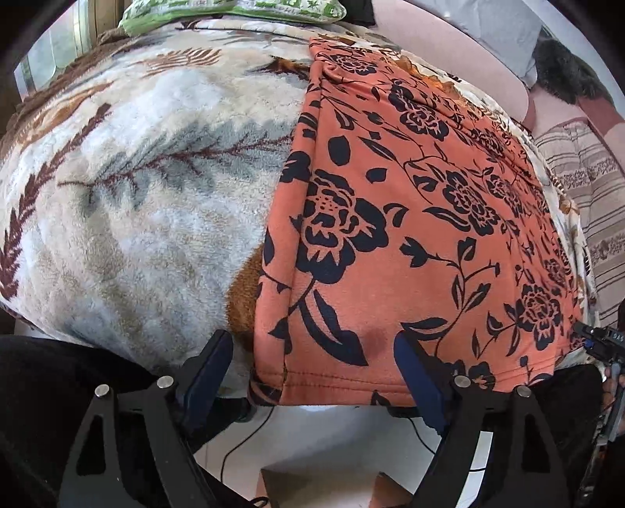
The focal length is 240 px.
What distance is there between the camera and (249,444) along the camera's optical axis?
422mm

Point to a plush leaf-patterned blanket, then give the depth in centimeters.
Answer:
[136,187], 11.0 centimeters

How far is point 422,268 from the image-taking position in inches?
5.40

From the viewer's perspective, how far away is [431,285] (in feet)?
0.445

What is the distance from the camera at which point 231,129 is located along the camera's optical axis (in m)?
0.142

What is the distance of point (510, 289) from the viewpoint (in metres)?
0.152

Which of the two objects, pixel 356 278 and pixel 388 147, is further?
pixel 388 147

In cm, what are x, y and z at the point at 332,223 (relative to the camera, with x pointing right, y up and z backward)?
(1.2, 2.5, -13.2)

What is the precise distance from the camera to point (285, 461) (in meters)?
0.419

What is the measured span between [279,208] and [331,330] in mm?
70

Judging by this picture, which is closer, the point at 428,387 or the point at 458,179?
the point at 428,387

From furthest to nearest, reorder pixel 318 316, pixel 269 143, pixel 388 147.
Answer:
pixel 388 147, pixel 269 143, pixel 318 316

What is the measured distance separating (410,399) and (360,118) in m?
0.224

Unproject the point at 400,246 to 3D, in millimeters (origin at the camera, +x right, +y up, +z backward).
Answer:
(54, 13, -138)

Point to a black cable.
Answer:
(245,441)

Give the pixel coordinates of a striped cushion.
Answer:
(586, 195)

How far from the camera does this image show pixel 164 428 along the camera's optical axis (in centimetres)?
4.6

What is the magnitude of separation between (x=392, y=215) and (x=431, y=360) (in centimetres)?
9.4

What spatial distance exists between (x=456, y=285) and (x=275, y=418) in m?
0.494

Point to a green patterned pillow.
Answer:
(234, 9)

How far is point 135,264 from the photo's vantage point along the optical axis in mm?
104
